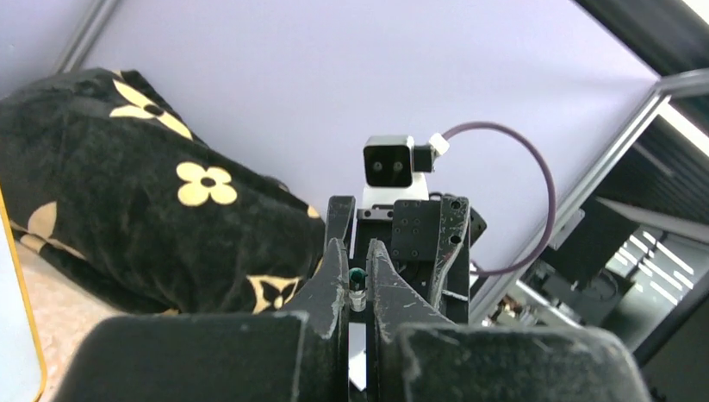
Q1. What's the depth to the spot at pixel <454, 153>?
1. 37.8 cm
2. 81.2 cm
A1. 2

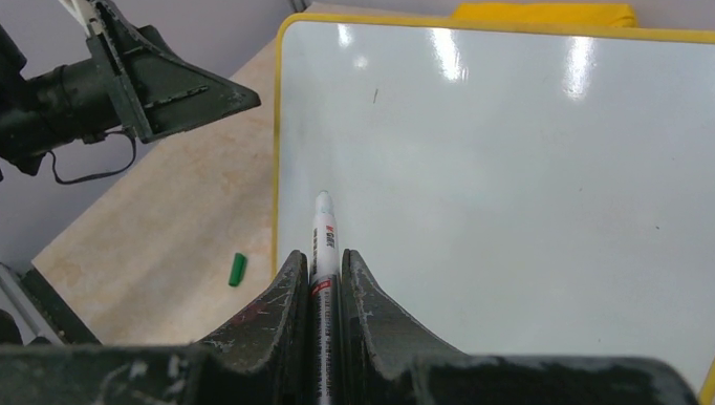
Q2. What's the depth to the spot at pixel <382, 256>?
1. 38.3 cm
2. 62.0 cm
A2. 1

